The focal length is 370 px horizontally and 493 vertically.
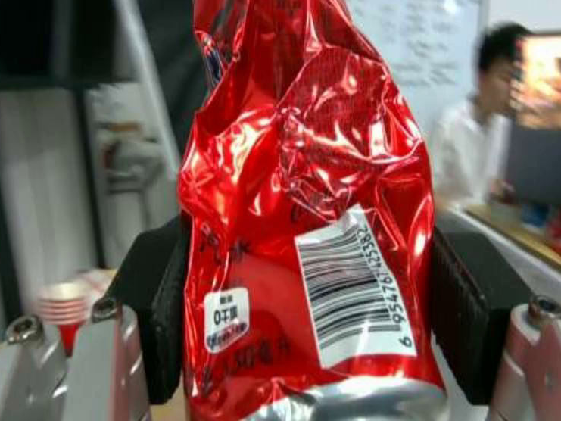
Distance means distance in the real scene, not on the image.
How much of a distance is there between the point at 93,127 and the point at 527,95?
137.2 cm

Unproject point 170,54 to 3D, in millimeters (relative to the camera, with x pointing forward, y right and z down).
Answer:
(1130, -340, -361)

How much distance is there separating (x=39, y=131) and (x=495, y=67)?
165.3cm

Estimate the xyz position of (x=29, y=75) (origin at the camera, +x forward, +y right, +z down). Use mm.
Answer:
(773, -537, -217)

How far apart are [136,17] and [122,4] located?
0.05m

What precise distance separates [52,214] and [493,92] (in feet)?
5.61

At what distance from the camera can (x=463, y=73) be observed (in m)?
2.66

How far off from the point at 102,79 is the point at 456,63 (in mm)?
2421

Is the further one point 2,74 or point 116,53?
point 116,53

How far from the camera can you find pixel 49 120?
1.04 metres

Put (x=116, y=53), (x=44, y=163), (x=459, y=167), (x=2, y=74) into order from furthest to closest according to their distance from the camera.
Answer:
(x=459, y=167) > (x=116, y=53) > (x=44, y=163) > (x=2, y=74)

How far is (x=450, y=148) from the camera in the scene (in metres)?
1.72

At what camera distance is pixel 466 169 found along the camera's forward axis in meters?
1.74

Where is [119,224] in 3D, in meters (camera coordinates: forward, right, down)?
(1.660, -0.731, 0.048)

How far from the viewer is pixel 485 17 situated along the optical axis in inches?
102.77

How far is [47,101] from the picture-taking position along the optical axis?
1.02 meters

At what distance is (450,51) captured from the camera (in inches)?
103.12

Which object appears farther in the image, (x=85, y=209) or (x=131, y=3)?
(x=85, y=209)

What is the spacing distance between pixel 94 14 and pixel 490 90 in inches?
60.33

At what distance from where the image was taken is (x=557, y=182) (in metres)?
1.13

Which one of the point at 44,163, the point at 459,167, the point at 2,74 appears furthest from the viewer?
the point at 459,167

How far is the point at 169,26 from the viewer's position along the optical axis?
1.12 metres
